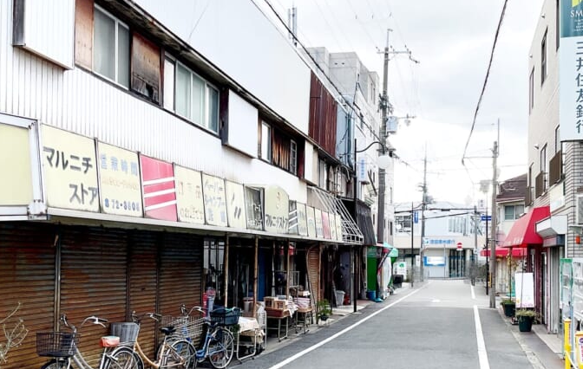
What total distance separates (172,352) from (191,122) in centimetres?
481

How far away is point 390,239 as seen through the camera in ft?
175

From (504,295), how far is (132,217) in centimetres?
3936

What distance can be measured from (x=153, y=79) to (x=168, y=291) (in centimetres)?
412

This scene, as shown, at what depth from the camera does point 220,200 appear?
1315cm

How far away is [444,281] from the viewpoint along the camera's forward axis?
7523 centimetres

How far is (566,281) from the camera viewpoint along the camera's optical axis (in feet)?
48.9

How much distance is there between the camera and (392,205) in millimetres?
55787

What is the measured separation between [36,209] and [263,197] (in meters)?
8.91

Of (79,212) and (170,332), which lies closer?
(79,212)

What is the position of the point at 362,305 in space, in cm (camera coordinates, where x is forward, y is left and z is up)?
(3382, -336, -575)

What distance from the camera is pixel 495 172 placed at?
35028mm

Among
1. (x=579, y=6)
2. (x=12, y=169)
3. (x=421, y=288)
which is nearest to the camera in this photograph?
(x=12, y=169)

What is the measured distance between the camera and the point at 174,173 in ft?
36.7

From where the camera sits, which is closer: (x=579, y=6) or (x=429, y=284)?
(x=579, y=6)

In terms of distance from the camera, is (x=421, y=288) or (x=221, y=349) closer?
(x=221, y=349)

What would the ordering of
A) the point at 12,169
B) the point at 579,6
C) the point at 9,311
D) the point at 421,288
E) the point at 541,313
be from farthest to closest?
the point at 421,288
the point at 541,313
the point at 579,6
the point at 9,311
the point at 12,169

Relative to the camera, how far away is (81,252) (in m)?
10.5

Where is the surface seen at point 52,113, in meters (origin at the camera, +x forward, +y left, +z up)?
(9.22, 3.13, 0.94)

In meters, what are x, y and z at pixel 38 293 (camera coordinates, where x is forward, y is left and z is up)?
(9.36, 3.35, -1.44)

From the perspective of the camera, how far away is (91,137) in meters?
9.61

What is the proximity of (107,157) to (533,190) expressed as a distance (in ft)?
67.5

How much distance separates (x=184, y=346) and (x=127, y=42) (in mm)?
5258
